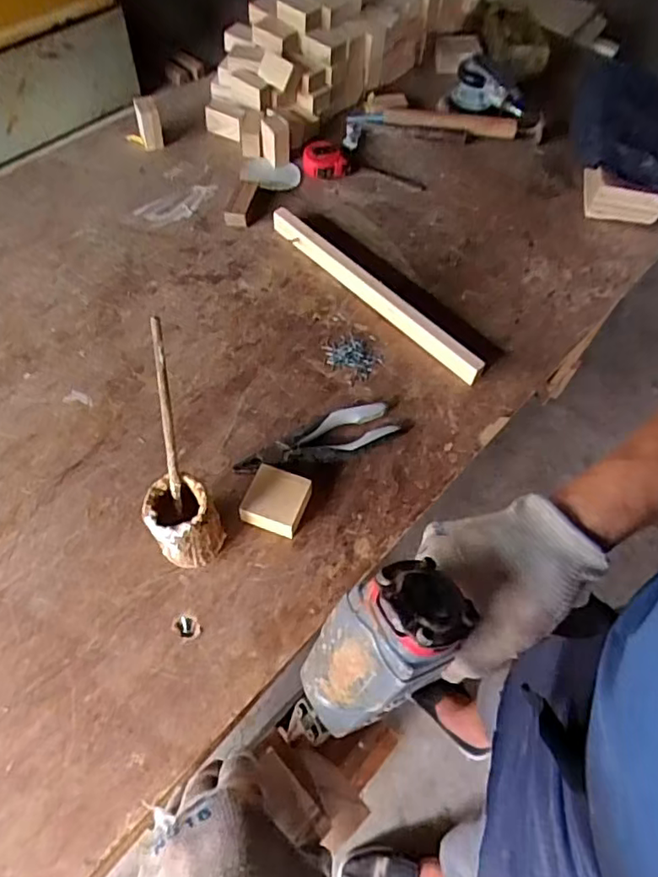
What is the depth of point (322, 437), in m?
0.65
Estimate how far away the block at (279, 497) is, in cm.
62.6
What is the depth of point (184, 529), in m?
0.54
